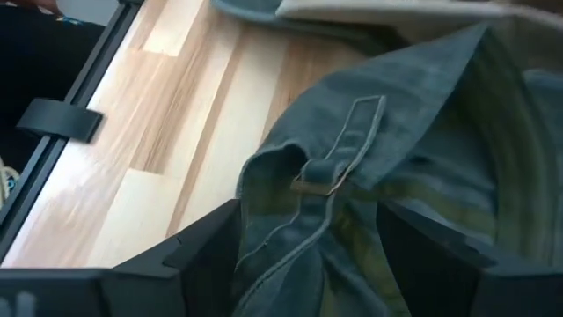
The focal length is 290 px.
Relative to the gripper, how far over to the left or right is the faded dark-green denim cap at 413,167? Compared with the fingertips, the faded dark-green denim cap at 413,167 sits off to the side by 0.079 m to the right.
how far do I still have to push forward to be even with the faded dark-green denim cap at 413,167 The along-axis distance from the fingertips to the faded dark-green denim cap at 413,167 works out to 0.084 m.
